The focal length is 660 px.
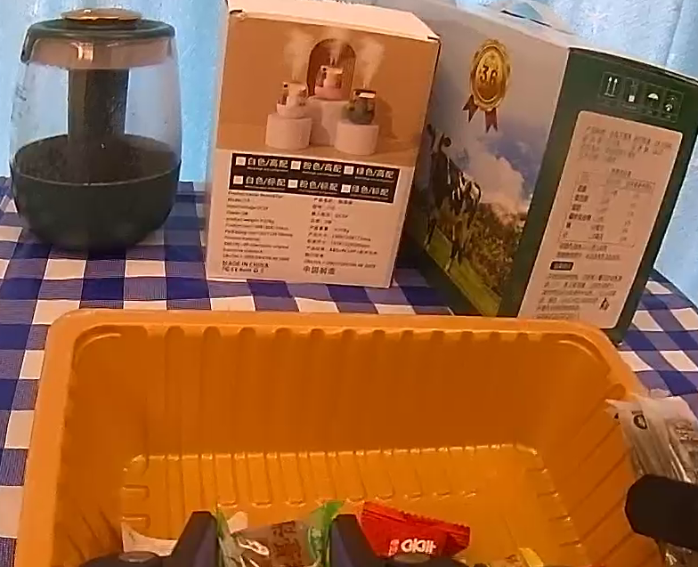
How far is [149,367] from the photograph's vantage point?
27.8 centimetres

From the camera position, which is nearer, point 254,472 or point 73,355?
point 73,355

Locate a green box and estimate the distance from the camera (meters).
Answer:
(545, 160), 0.371 meters

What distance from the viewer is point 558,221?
39.7 cm

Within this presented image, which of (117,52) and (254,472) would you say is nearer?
(254,472)

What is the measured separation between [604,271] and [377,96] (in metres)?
0.190

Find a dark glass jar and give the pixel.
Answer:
(95,133)

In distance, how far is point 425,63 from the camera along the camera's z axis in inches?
16.09

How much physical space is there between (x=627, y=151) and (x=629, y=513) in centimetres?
26.1

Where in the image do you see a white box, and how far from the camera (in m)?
(313, 142), 0.421 m

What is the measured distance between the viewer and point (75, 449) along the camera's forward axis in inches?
8.74

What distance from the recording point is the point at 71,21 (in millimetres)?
405

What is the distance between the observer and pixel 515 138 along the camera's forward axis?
393 mm

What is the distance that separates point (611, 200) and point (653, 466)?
0.243 metres

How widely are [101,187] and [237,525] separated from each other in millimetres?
267

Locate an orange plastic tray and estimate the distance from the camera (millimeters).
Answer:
[331,383], 304 millimeters

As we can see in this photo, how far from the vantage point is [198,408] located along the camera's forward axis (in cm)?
29.1

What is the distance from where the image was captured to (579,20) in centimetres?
63.5

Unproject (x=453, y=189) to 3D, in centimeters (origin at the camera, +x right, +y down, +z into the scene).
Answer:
(7.4, -6.7, 46.3)

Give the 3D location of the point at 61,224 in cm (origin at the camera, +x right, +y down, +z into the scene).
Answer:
(-19.8, -4.5, 43.3)

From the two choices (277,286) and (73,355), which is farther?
(277,286)
